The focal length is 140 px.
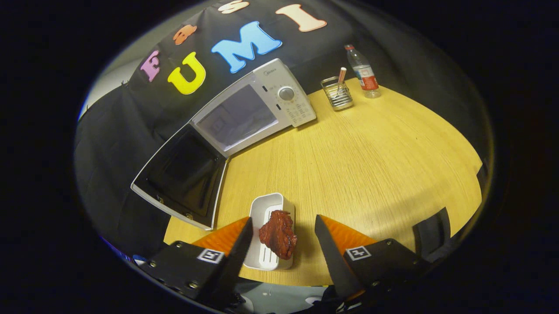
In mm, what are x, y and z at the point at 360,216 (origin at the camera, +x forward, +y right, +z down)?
(176, 113, 93)

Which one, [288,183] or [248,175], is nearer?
[288,183]

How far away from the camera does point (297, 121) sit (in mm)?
424

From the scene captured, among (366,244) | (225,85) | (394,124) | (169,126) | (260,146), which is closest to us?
(366,244)

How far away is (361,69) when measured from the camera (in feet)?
0.930

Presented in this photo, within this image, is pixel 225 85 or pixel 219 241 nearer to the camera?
pixel 219 241

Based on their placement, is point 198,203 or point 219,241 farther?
point 198,203

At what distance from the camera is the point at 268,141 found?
19.64 inches

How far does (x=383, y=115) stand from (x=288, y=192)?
32.2 cm

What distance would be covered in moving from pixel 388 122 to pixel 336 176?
0.202 metres

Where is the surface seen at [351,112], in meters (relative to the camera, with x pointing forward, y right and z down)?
(0.359, 0.198, -0.167)

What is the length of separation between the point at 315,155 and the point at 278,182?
0.365 ft

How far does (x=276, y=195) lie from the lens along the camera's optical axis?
0.792 feet

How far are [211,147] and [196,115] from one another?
0.497 ft

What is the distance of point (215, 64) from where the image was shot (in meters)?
0.566

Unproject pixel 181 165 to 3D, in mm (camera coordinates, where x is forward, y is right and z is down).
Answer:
(324, -282, 9)

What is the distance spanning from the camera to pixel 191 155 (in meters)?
0.373

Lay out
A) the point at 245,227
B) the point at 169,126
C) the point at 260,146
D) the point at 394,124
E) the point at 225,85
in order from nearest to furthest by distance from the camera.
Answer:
the point at 245,227
the point at 394,124
the point at 260,146
the point at 225,85
the point at 169,126

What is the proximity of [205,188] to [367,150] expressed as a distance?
43.3cm

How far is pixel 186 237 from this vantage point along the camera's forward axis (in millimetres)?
362

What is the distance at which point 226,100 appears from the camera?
15.17 inches

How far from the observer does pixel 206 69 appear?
1.912 feet

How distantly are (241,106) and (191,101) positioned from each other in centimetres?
62.2
